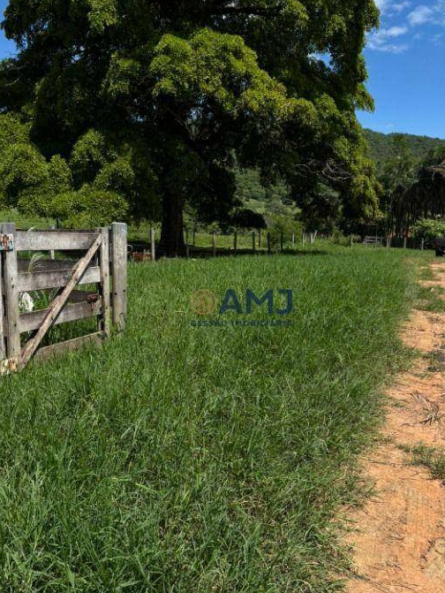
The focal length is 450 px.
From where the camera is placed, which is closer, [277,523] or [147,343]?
[277,523]

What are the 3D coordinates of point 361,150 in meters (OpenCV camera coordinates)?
(5.68, -5.95, 18.31)

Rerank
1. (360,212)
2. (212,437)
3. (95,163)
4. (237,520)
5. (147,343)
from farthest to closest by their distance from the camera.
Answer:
1. (360,212)
2. (95,163)
3. (147,343)
4. (212,437)
5. (237,520)

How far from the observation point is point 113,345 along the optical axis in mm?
4344

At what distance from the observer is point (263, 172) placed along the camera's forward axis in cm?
1966

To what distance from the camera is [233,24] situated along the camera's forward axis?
15.8 metres

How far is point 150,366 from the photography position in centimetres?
374

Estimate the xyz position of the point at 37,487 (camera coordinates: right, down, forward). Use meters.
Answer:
(-0.84, 0.87, 2.07)

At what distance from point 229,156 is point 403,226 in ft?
108

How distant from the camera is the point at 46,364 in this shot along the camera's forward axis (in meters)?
3.90

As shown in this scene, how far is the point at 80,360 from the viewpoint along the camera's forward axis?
3.84 metres

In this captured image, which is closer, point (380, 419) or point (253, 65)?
point (380, 419)

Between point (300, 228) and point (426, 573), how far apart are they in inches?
1576

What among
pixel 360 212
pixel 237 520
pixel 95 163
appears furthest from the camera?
pixel 360 212

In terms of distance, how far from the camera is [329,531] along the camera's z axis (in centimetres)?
233

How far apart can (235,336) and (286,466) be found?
215 centimetres

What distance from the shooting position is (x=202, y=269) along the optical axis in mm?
9734

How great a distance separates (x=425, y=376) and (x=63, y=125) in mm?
14249

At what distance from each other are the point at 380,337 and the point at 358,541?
3684 millimetres

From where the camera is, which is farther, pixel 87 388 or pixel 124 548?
pixel 87 388

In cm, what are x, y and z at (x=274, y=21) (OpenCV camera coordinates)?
(178, -946, 1536)

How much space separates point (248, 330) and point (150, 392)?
1990 mm

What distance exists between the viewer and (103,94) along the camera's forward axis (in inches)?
531
